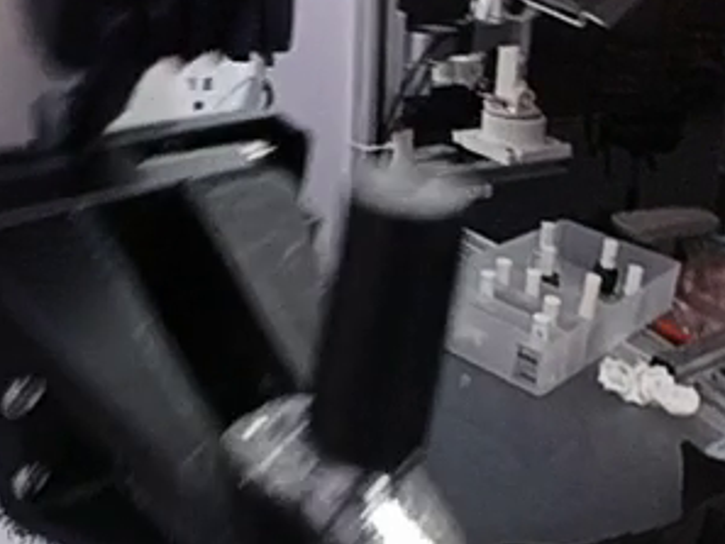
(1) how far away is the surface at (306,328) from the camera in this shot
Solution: Approximately 13.5 cm.
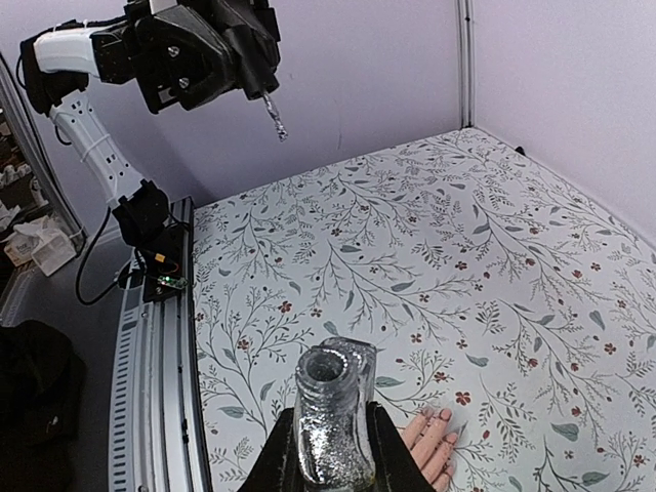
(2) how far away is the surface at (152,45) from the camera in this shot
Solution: Approximately 16.8 cm.
